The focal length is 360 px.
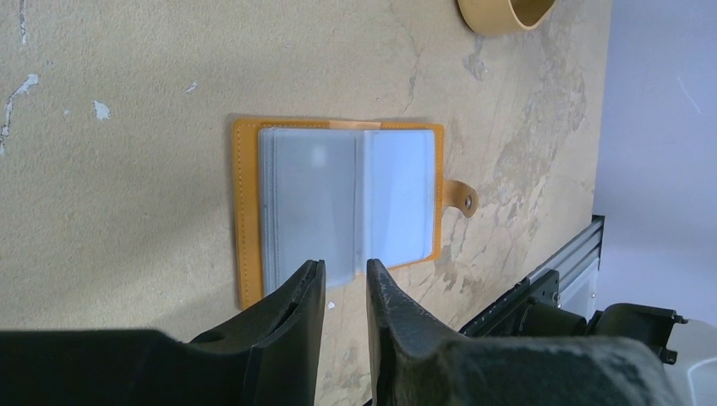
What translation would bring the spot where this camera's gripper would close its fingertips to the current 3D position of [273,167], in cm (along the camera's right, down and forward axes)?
(-3.8, -4.5, 3.6)

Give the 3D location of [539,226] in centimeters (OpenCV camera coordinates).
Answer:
(21.9, 2.5, 45.2)

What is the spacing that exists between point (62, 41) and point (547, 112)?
431mm

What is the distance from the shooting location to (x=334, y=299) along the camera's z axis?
241 mm

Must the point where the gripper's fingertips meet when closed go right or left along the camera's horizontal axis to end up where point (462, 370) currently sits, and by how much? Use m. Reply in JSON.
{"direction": "right", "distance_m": 0.016}

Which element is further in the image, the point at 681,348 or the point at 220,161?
the point at 681,348

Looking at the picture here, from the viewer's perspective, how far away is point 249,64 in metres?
0.179

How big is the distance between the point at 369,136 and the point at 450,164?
107 millimetres

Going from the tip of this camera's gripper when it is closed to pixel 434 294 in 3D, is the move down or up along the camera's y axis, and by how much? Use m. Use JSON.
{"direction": "down", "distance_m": 0.053}

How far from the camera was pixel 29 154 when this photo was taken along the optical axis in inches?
5.12

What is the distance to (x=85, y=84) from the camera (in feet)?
0.452

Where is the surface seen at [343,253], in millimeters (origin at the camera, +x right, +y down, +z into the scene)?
(-12, 29, 223)

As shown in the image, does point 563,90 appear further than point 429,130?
Yes

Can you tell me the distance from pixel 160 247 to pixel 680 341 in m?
0.408

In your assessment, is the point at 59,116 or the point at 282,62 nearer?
the point at 59,116

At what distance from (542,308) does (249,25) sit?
41.0 centimetres

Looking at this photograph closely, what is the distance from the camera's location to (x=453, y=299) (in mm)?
343

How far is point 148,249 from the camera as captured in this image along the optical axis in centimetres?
16.1

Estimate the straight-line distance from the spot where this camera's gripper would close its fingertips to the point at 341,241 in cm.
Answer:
7.2

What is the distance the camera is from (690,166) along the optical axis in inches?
19.94

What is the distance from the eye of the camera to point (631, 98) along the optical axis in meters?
0.530

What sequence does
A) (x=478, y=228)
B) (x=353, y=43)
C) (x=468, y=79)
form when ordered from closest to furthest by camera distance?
(x=353, y=43)
(x=468, y=79)
(x=478, y=228)

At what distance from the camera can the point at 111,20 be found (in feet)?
0.458

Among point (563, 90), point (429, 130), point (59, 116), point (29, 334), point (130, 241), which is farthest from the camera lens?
point (563, 90)

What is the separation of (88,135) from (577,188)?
56.3cm

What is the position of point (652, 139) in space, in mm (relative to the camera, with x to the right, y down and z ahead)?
(424, -99, 528)

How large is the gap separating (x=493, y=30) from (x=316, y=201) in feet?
0.649
